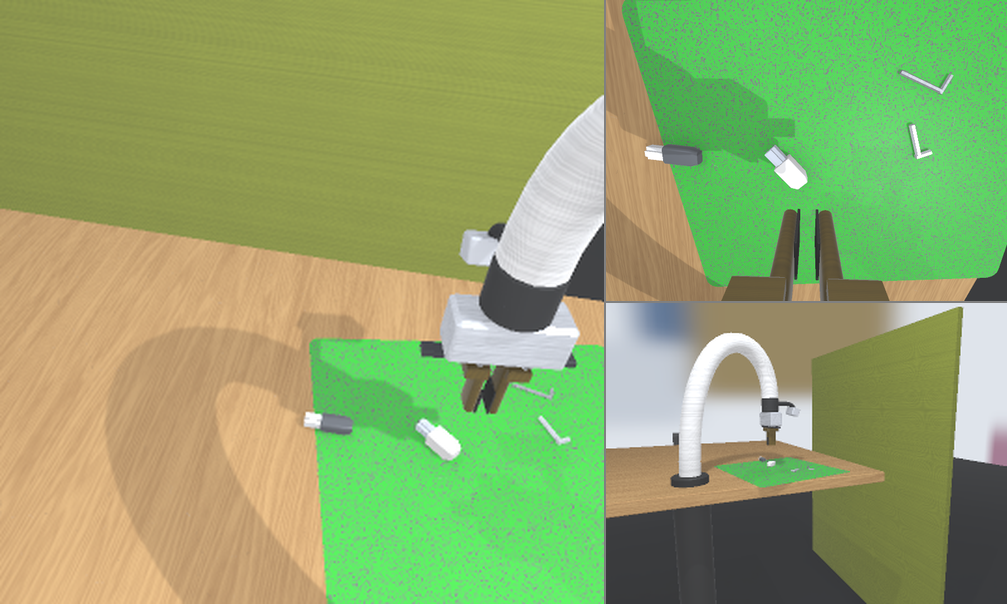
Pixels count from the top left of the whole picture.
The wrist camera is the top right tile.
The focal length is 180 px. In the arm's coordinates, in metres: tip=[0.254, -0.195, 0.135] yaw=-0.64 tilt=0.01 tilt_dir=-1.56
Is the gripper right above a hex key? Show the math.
Hex key: pixel (917, 144)
Where the gripper would land: (808, 173)
Error right in the image ≈ 0.094 m
Error up in the image ≈ 0.033 m
Image right, in the arm's axes = (cos(yaw), sin(yaw)) = (cos(-0.64), sin(-0.64)) = (0.802, -0.597)
Image up, in the arm's axes = (-sin(yaw), cos(yaw)) = (0.597, 0.802)
Move = error right * image right + error up * image up = 0.094 * (0.802, -0.597) + 0.033 * (0.597, 0.802) = (0.095, -0.030) m
Target = tip + move = (0.254, -0.195) + (0.095, -0.030) = (0.349, -0.225) m
Length of the move = sqrt(0.095^2 + (-0.030)^2) = 0.100 m
Lined up (within 0.02 m)? 0.100 >= 0.02, so no
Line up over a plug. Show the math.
Plug: pixel (787, 168)
Where the gripper would land: (808, 173)
Error right in the image ≈ -0.018 m
Error up in the image ≈ 0.012 m
Image right, in the arm's axes = (cos(yaw), sin(yaw)) = (cos(-0.64), sin(-0.64)) = (0.802, -0.597)
Image up, in the arm's axes = (-sin(yaw), cos(yaw)) = (0.597, 0.802)
Move = error right * image right + error up * image up = -0.018 * (0.802, -0.597) + 0.012 * (0.597, 0.802) = (-0.007, 0.020) m
Target = tip + move = (0.254, -0.195) + (-0.007, 0.020) = (0.247, -0.175) m
Length of the move = sqrt((-0.007)^2 + 0.020^2) = 0.021 m
Lined up before moving (within 0.02 m)? 0.021 >= 0.02, so no
